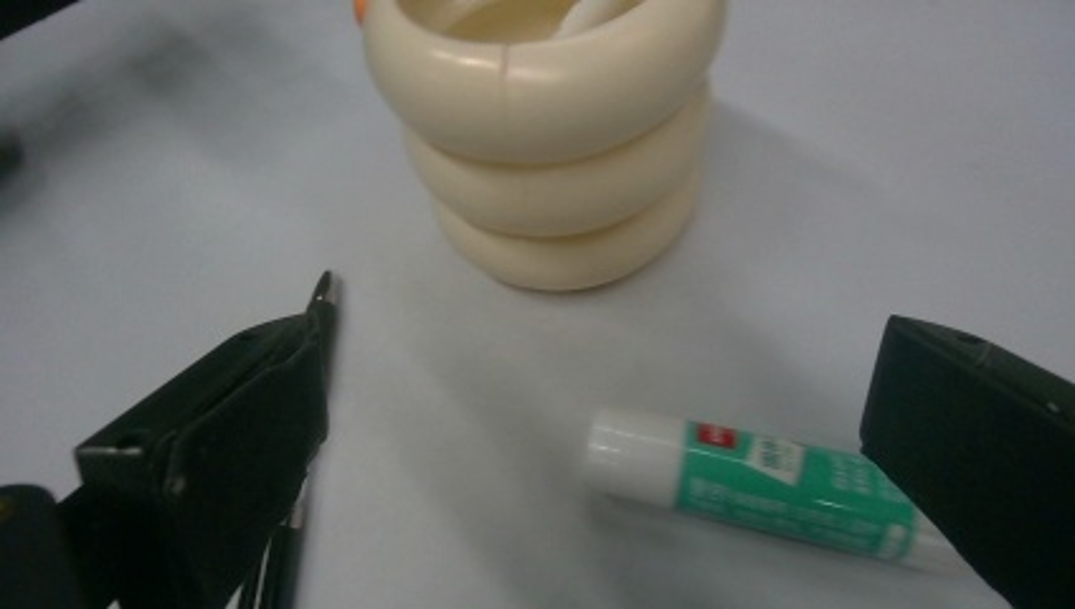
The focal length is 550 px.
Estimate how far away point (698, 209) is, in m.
0.221
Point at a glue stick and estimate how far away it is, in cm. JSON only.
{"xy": [807, 493], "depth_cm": 14.1}
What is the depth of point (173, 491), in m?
0.056
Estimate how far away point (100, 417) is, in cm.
21.1
